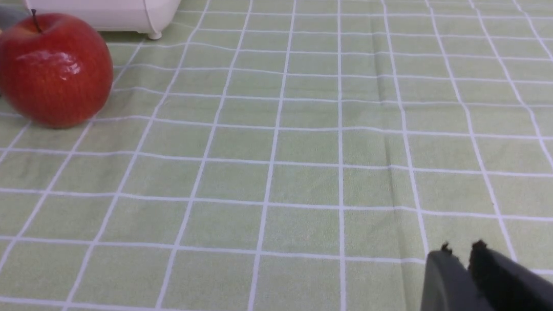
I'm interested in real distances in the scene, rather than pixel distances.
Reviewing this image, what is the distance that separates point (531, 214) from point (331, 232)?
4.80 inches

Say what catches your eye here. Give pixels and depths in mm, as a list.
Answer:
- bread machine (105,0): 412 mm

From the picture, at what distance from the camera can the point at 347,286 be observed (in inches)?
9.66

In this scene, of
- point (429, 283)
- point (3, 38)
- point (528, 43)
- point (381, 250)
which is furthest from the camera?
point (528, 43)

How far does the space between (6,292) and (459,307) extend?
0.810ft

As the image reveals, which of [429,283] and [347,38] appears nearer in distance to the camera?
[429,283]

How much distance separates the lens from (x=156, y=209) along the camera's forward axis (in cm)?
29.1

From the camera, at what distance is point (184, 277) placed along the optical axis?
0.25 m

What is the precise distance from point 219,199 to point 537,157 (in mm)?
218

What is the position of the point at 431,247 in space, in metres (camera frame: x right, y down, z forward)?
(0.088, 0.053, 0.263)

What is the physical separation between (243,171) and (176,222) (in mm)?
59

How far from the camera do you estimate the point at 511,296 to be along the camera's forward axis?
0.09 metres

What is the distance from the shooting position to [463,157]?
12.61 inches

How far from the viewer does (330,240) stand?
0.27 metres

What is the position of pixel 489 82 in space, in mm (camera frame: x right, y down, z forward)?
(177, -61, 390)

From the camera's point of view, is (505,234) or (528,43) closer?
(505,234)

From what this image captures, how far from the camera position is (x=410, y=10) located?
0.50 m

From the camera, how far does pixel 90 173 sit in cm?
31.7
